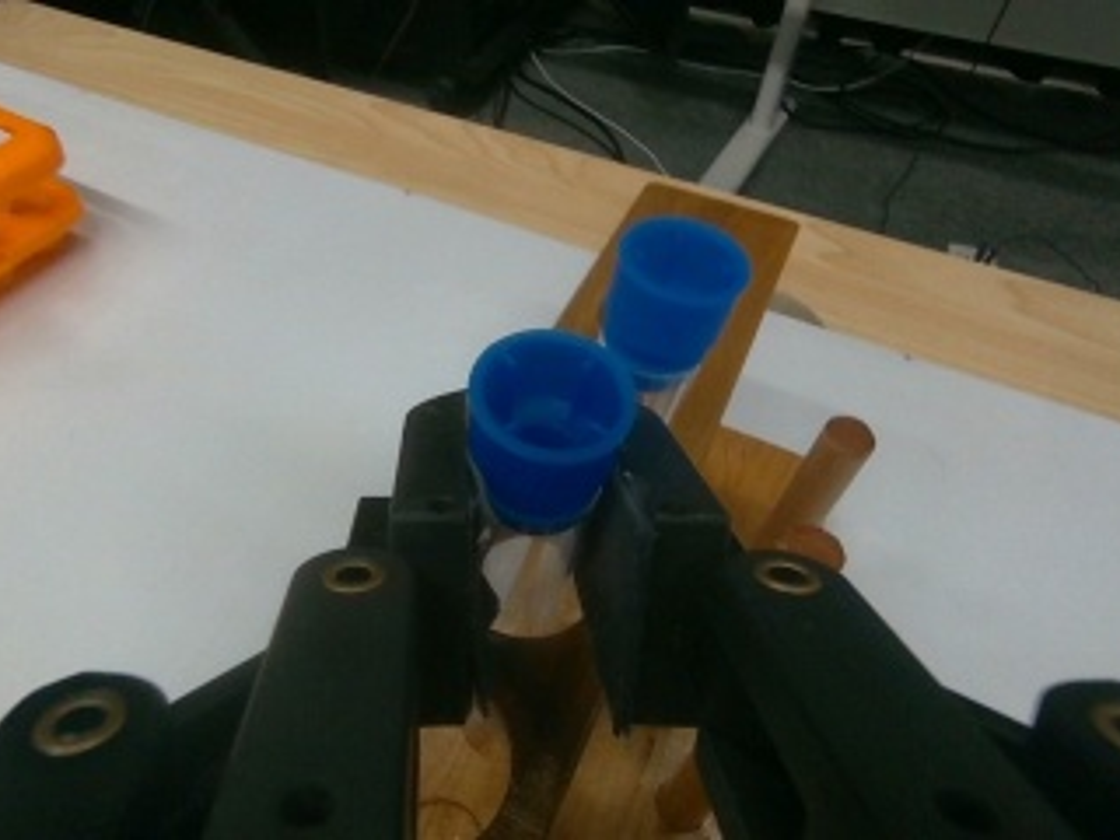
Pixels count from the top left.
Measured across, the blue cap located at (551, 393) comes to 1.7 centimeters.
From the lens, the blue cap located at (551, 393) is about 8.8 centimeters away.
